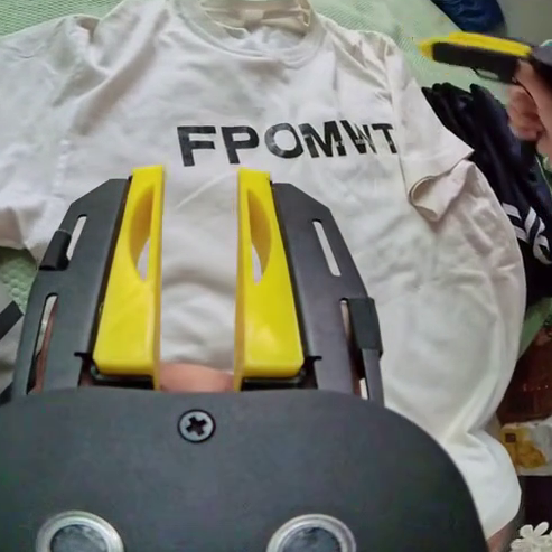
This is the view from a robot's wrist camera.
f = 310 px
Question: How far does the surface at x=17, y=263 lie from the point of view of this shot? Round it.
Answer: 7in

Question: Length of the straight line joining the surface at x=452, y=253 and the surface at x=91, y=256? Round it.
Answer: 17in

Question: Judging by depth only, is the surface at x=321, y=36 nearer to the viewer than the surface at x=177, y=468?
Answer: no

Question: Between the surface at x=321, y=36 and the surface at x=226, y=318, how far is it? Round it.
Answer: 18in

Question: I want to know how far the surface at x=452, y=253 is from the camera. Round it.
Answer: 15in

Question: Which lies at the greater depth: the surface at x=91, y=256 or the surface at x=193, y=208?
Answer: the surface at x=193, y=208

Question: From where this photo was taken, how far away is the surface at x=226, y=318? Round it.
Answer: 10in

